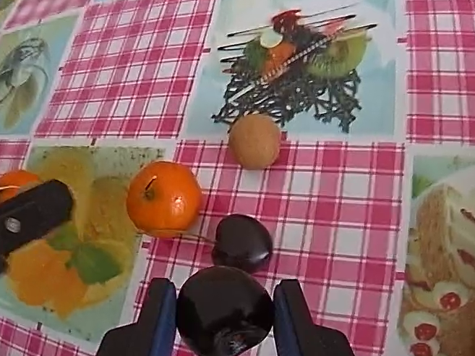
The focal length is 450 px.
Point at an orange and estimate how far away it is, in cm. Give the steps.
Position in the image: (165, 194)
Endpoints: (157, 236), (170, 161)
Span in pixels = sqrt((170 - 157)**2 + (236 - 161)**2) = 76 px
Physical span ~ 3.6 cm
Depth = focal length * physical span / span in pixels = 450 * 3.6 / 76 = 21.3 cm
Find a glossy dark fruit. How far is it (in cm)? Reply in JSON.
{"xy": [225, 312], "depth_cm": 11.7}
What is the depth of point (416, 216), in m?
0.182
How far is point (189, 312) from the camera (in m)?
0.121
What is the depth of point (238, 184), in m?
0.225
